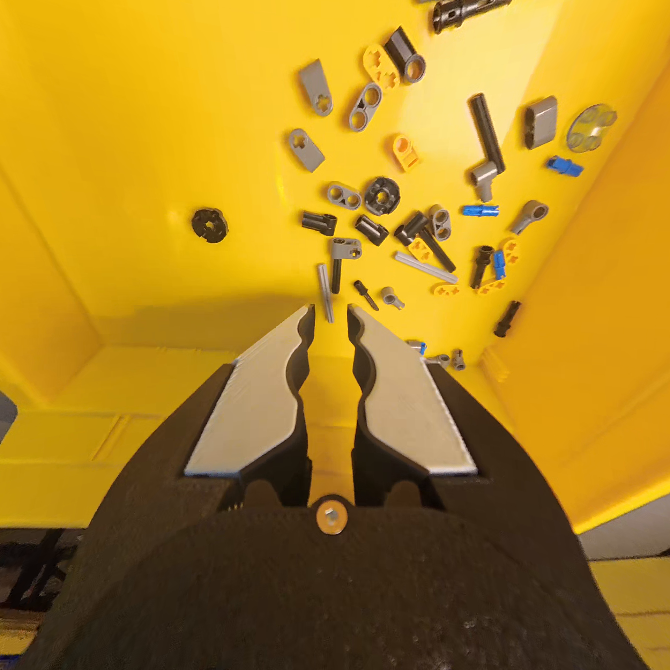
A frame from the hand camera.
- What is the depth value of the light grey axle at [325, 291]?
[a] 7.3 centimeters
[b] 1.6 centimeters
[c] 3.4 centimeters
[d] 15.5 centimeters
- d
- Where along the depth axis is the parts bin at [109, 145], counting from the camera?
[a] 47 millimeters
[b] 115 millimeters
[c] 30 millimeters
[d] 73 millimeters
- b
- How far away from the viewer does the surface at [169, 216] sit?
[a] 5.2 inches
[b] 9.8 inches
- a
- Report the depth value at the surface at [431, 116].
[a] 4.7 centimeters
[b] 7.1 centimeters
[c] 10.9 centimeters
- c
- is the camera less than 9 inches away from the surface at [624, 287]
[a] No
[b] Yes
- b
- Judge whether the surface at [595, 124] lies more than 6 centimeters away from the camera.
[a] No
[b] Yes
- b
